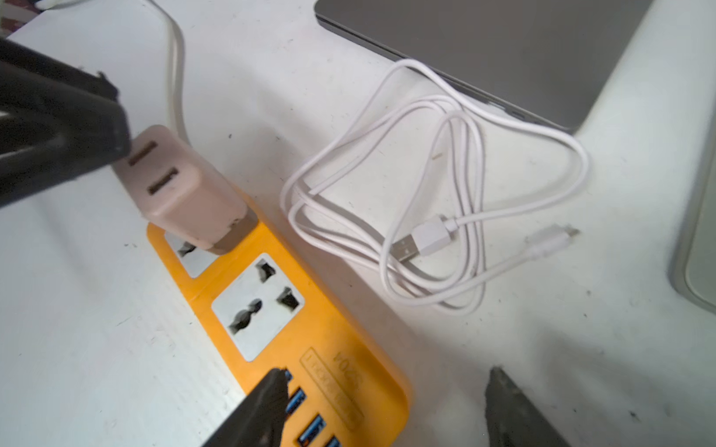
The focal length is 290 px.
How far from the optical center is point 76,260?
20.7 cm

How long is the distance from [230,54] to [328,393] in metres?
0.25

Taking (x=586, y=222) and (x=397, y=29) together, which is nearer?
(x=586, y=222)

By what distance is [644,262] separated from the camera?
0.14 metres

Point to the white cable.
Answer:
[439, 192]

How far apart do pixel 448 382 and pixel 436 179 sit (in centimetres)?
10.3

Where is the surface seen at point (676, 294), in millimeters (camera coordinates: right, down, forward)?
(156, 32, 131)

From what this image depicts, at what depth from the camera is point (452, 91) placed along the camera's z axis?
0.19 metres

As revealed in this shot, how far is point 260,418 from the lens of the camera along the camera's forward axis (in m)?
0.08

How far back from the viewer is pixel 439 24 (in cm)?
20.3

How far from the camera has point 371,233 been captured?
0.563 ft

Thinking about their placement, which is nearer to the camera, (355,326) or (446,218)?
(355,326)

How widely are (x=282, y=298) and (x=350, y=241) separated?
0.164 feet

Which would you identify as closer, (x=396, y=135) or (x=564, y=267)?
(x=564, y=267)

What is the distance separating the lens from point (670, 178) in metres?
0.15

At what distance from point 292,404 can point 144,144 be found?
0.372ft

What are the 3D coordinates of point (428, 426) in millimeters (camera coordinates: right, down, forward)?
(33, 87, 136)

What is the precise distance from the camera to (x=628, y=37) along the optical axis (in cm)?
17.0
